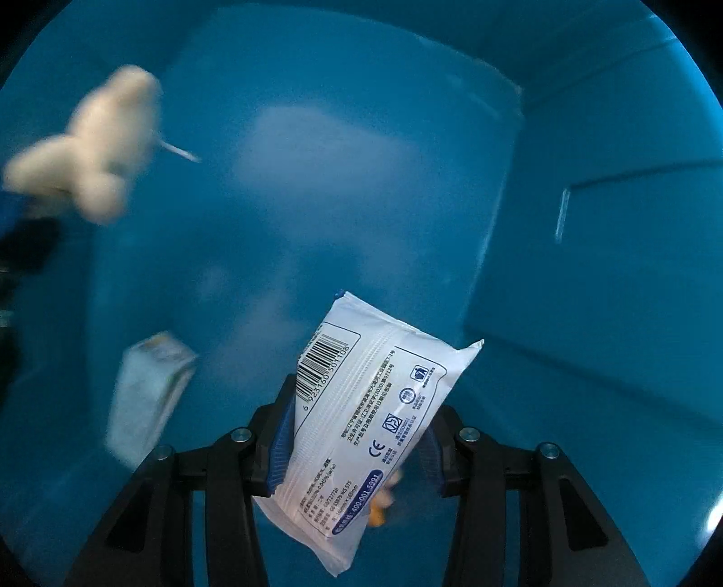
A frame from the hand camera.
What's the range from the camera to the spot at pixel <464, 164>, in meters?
0.156 meters
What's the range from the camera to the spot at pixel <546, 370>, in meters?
0.116 meters
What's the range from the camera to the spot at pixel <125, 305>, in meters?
0.136 meters
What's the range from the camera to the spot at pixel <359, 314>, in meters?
0.111 meters
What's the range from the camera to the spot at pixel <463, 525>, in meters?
0.041 meters
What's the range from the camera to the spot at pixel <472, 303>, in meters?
0.175 meters
